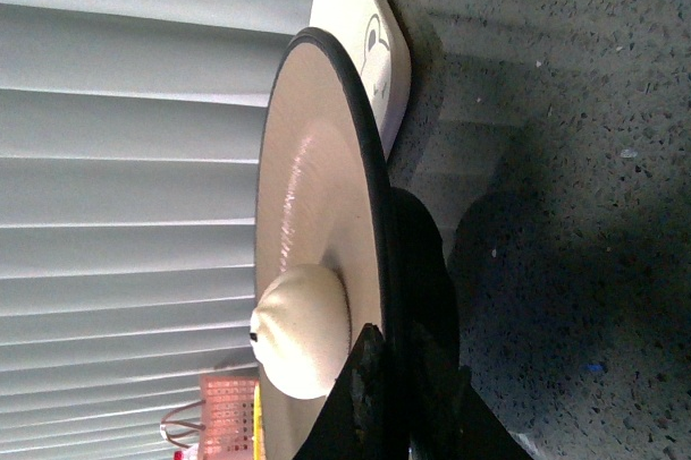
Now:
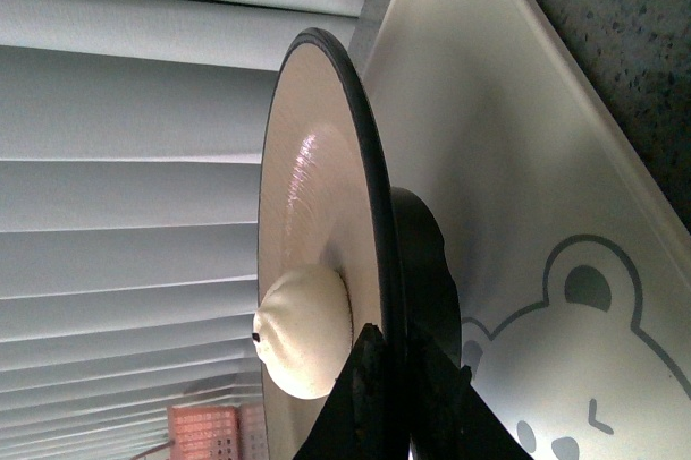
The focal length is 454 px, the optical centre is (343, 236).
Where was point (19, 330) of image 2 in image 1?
[91, 264]
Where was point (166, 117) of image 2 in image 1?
[204, 65]
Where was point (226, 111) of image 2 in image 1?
[242, 62]
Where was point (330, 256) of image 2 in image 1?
moved
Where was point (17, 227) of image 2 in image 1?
[104, 153]
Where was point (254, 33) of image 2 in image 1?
[256, 1]
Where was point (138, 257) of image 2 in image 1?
[182, 196]
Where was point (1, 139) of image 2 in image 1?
[105, 77]
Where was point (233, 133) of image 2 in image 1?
[247, 77]
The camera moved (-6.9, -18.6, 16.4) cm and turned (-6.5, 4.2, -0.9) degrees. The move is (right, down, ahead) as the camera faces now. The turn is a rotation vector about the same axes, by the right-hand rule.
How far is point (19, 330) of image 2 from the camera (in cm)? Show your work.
Same point in image 1: (91, 264)
Lens distortion: small
Without the rotation = (91, 264) rotated by (6.5, -4.2, 0.9) degrees = (46, 208)
Parallax in y = 208 - 330 = -122 px
Pixels from centre = 208 - 236 = -28 px
Depth = (focal length * move down - pixels from centre * move ahead) / parallax = (454 * (-18.6) - (-28) * 16.4) / (-122) = (-8444.4 - (-459.2)) / (-122) = -7985.2 / (-122) = 65.5 cm
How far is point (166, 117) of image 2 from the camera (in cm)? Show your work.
Same point in image 1: (204, 65)
Lens distortion: small
Without the rotation = (204, 65) rotated by (6.5, -4.2, 0.9) degrees = (162, -5)
Parallax in y = -5 - 117 = -122 px
Pixels from centre = -5 - 236 = -241 px
Depth = (focal length * move down - pixels from centre * move ahead) / parallax = (454 * (-18.6) - (-241) * 16.4) / (-122) = (-8444.4 - (-3952.4)) / (-122) = -4492 / (-122) = 36.8 cm
